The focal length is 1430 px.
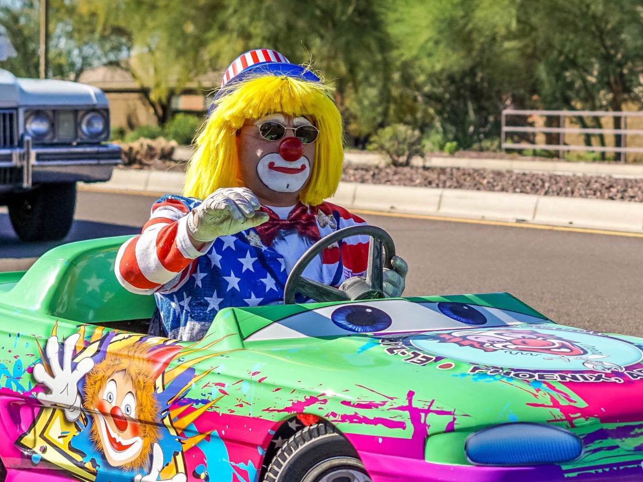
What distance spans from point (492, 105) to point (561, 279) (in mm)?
26530

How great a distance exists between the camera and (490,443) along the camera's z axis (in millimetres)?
3483

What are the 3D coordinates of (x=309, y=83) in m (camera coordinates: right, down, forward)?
(-0.04, -0.54, 4.95)

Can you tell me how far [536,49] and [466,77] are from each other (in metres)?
2.75

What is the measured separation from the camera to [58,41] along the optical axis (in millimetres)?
51537

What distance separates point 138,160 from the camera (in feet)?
78.1

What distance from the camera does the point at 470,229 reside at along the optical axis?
47.9ft

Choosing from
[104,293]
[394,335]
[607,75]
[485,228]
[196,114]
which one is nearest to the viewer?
[394,335]

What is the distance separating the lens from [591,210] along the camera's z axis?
15.1 metres

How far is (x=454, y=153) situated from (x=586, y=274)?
1940cm

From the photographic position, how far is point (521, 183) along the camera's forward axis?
18828mm

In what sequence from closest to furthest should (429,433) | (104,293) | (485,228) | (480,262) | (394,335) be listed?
1. (429,433)
2. (394,335)
3. (104,293)
4. (480,262)
5. (485,228)

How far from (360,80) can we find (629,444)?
34203mm

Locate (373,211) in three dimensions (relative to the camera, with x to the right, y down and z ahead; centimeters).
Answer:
(62, -35, 1696)

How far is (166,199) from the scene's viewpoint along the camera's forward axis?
468cm

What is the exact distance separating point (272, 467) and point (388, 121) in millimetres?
35699

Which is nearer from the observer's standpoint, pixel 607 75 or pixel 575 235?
pixel 575 235

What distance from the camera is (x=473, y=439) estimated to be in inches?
137

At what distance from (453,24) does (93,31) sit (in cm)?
1834

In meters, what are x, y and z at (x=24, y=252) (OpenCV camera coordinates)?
(-2.66, 0.11, 12.89)

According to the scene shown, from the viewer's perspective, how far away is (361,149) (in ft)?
108

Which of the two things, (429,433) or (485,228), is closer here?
(429,433)

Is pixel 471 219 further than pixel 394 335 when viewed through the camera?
Yes
